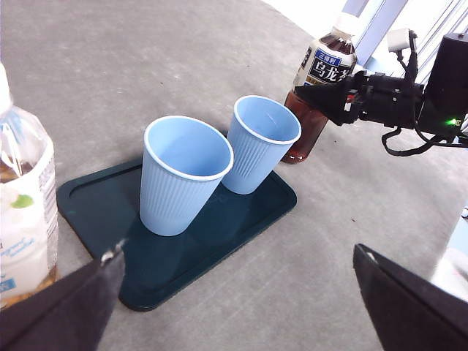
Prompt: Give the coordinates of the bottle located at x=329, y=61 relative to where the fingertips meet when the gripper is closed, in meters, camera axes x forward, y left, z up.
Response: (0.298, -0.113, 0.174)

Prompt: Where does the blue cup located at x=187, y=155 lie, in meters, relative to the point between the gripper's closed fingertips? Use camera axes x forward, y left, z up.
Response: (0.241, 0.058, 0.052)

